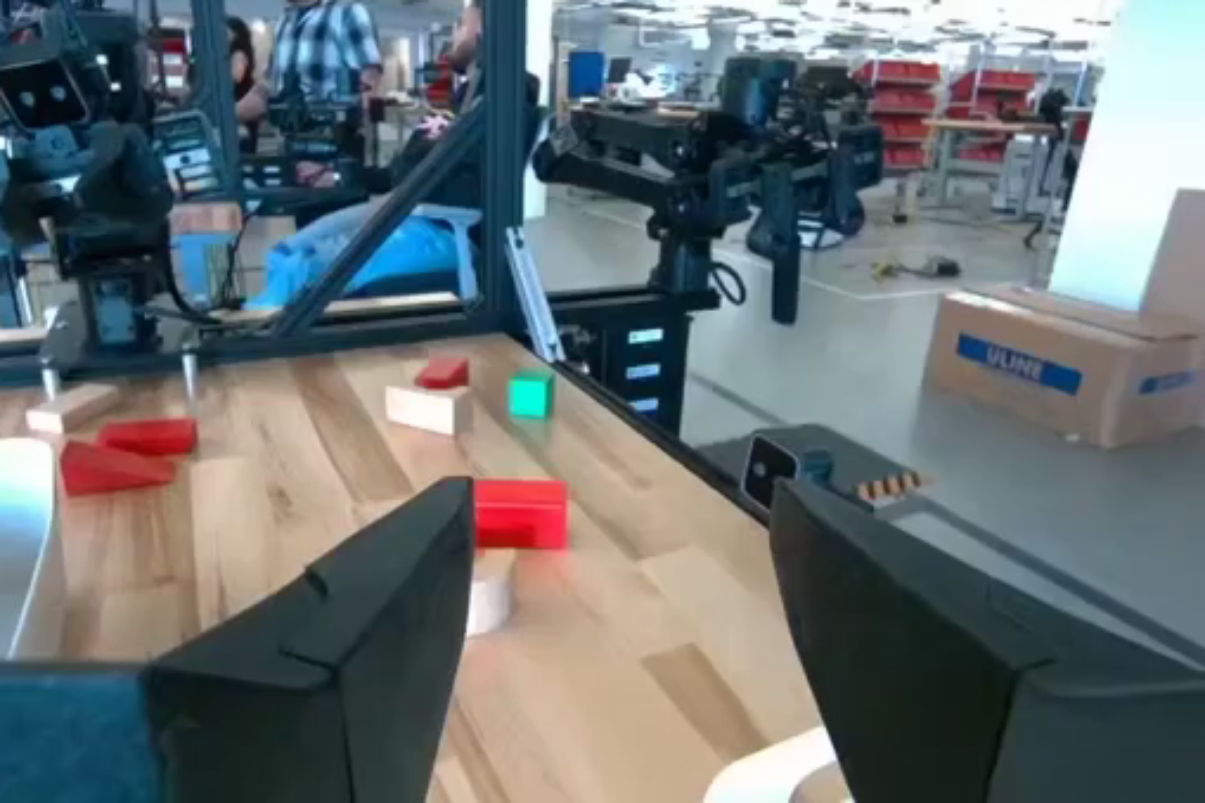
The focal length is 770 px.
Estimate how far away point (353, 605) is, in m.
0.068
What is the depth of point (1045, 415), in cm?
252.9
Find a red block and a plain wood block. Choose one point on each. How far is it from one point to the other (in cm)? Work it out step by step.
Red block: at (159, 437), depth ≈ 53.7 cm
Plain wood block: at (65, 413), depth ≈ 57.5 cm
Difference in the image plane ≈ 9.4 cm
Depth difference = 57.5 - 53.7 = 3.8 cm
Distance = √(difference in the image plane² + depth difference²) = √(9.4² + 3.8²) = 10.1 cm
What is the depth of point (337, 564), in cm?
7.6
